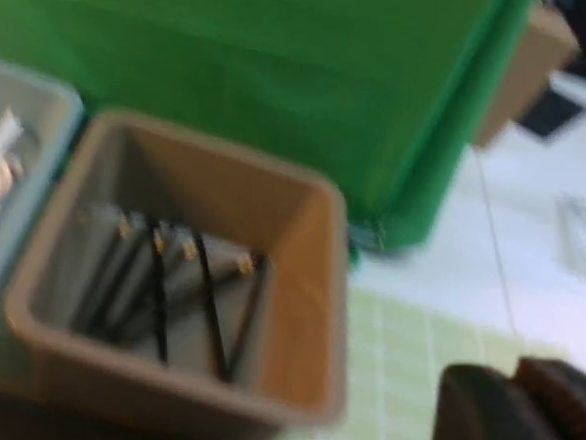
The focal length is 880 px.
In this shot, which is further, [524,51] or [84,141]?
[524,51]

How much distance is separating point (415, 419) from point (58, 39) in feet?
1.380

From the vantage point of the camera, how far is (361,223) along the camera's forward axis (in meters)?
0.832

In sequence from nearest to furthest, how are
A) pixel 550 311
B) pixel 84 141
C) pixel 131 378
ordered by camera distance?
pixel 131 378 < pixel 84 141 < pixel 550 311

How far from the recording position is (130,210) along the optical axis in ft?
2.583

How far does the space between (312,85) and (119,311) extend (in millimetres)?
239

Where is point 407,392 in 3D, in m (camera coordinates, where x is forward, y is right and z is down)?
(0.742, 0.092, 0.140)

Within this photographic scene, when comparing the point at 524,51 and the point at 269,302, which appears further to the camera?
the point at 524,51

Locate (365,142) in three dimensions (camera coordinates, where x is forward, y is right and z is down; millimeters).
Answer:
(757, 61, -66)

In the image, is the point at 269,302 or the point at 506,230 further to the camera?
the point at 506,230

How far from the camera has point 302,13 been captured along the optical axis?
684 mm

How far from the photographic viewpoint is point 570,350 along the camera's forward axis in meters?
0.861

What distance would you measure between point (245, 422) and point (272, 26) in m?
0.308

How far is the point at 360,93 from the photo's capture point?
72.6cm

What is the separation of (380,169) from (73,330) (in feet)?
0.964

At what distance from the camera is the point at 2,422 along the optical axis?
0.572 meters

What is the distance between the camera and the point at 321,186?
76.3 centimetres

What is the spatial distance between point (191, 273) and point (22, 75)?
0.221 m

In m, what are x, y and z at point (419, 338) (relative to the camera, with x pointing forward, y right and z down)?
(0.801, 0.109, 0.104)

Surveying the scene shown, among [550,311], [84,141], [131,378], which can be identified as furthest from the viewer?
[550,311]

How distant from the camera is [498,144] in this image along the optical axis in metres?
1.174

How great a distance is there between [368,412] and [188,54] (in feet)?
1.045

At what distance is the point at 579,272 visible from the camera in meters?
0.979
